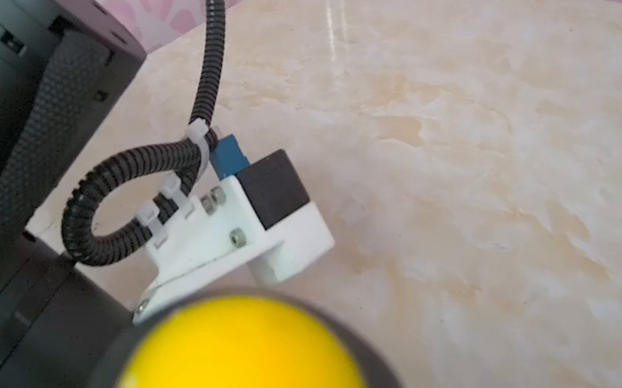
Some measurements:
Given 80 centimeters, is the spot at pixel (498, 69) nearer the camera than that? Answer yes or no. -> yes
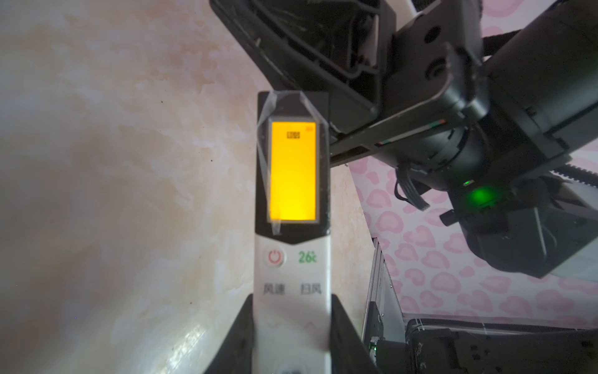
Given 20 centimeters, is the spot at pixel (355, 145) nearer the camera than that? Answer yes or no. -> yes
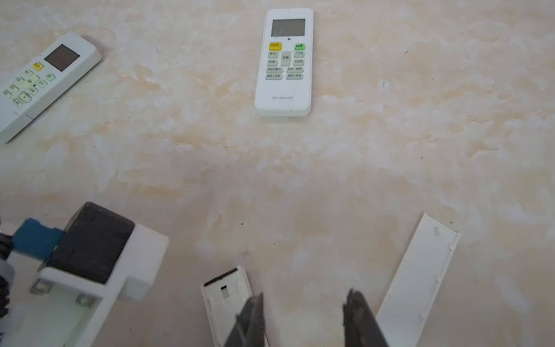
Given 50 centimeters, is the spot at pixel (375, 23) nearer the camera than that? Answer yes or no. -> yes
